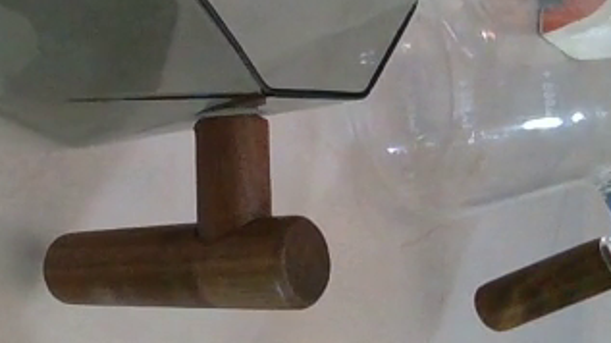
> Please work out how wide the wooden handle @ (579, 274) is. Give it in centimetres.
2.2
